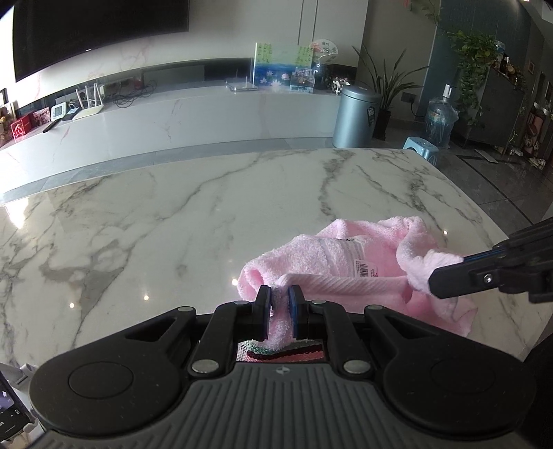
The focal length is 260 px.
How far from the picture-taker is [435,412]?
37 millimetres

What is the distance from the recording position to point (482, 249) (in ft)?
1.131

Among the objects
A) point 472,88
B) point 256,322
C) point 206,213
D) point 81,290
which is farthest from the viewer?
point 472,88

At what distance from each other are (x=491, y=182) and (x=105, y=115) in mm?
2716

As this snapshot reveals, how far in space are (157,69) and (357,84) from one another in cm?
124.9

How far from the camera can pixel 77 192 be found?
0.359m

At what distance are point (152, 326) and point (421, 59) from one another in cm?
236.5

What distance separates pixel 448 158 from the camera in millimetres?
1684

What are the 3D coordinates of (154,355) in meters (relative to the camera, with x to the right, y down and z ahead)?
(-0.035, 0.035, 0.059)

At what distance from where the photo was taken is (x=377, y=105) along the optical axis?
1220 mm

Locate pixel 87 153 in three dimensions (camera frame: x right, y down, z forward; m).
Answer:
(-1.055, -0.421, 1.071)

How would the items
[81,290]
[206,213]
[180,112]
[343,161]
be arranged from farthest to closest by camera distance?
1. [180,112]
2. [343,161]
3. [206,213]
4. [81,290]

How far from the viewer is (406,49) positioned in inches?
57.25

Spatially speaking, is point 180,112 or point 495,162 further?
point 495,162

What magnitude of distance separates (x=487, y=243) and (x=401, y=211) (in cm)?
18.8

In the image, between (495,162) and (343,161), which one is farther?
(495,162)

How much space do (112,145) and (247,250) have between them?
1.276 m

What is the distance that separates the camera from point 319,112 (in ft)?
4.539

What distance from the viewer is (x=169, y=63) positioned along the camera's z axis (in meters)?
1.122

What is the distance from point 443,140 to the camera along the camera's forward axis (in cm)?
173.4

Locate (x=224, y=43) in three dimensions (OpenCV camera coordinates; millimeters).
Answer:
(-321, -1056, 1145)

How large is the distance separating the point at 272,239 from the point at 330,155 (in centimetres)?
27.6
